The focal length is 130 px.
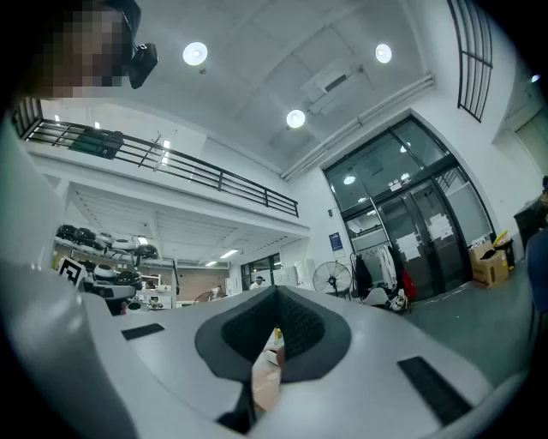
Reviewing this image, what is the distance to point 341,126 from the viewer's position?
3.727m

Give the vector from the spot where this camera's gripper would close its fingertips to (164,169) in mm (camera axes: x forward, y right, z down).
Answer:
(1926, -2253, -1110)

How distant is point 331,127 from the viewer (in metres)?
3.938

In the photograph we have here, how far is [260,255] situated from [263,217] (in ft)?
10.376

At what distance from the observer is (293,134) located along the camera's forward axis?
4386 millimetres

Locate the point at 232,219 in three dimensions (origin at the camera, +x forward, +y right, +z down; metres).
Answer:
(2.373, -0.837, -0.032)

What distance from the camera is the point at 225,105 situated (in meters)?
3.099

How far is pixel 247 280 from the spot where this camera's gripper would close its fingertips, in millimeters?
7301

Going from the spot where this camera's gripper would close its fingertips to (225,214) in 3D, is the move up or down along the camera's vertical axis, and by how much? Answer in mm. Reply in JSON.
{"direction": "up", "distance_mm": 180}

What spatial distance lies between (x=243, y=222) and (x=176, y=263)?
1379 mm

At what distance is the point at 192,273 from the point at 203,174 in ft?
19.058

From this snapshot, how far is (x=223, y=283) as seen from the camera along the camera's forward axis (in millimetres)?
6841

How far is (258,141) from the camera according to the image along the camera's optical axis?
14.756ft

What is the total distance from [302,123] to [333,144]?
1246 millimetres

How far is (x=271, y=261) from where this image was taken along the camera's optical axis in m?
5.640

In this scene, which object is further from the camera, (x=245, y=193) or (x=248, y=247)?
(x=248, y=247)

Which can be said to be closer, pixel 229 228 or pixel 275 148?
pixel 229 228

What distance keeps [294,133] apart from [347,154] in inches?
82.38

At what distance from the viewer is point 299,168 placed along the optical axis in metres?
4.583

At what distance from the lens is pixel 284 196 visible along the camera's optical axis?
422.6 centimetres

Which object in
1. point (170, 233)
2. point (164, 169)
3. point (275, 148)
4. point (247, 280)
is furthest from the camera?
point (247, 280)

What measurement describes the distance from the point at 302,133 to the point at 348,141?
172.5cm

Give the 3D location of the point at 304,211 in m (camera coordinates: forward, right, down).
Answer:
(4.411, 0.956, -0.356)

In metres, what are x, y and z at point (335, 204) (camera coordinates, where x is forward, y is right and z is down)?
(3.689, 1.759, -0.517)

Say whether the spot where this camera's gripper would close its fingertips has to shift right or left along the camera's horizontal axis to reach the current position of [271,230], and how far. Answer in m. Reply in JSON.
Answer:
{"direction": "left", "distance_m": 0.129}

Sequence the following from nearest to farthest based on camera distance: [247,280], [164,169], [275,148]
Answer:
[164,169] → [275,148] → [247,280]

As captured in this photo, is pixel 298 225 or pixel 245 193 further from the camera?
pixel 298 225
